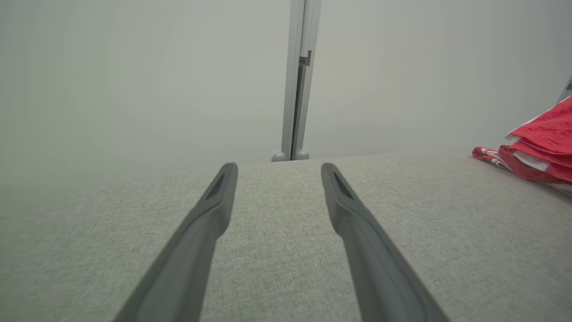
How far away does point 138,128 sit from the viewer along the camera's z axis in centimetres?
51.0

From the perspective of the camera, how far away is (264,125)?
0.583 meters

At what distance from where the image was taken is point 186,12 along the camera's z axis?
0.437 meters

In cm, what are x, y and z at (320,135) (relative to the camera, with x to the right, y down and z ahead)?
(10.3, -5.2, 64.2)

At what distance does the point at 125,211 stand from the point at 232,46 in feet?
1.341

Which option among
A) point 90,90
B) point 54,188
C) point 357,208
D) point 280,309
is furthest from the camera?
point 90,90

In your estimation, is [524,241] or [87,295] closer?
[87,295]

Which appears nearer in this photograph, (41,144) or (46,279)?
(46,279)

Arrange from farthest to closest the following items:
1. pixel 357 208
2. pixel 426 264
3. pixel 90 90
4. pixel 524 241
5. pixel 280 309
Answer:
pixel 90 90
pixel 524 241
pixel 426 264
pixel 280 309
pixel 357 208

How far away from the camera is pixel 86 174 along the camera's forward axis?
0.521 m

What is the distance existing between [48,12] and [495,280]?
72.9 centimetres

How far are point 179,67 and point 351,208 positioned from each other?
518 millimetres

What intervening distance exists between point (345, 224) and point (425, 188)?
0.757 ft

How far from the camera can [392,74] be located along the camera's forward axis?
0.610m

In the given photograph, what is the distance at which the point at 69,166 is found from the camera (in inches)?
19.91

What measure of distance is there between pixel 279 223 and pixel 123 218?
137 millimetres

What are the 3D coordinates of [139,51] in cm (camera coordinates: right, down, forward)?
(-30.2, -21.1, 44.6)

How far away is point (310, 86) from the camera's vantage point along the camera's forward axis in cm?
57.0

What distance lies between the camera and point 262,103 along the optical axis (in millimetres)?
556

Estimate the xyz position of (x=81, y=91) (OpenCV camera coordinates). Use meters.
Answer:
(-0.435, -0.130, 0.450)

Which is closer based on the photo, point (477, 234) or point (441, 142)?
point (477, 234)

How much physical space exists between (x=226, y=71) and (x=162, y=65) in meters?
0.134

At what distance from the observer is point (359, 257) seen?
0.210 ft
